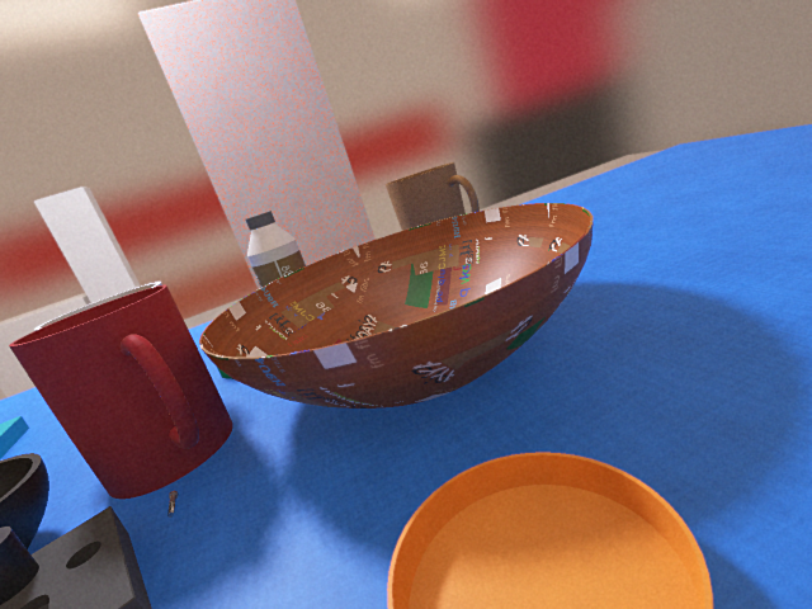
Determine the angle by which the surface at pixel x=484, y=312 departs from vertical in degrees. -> around 12 degrees
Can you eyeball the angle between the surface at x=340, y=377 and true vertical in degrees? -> around 27 degrees
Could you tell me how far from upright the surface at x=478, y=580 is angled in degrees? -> around 90 degrees
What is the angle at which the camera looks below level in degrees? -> around 17 degrees
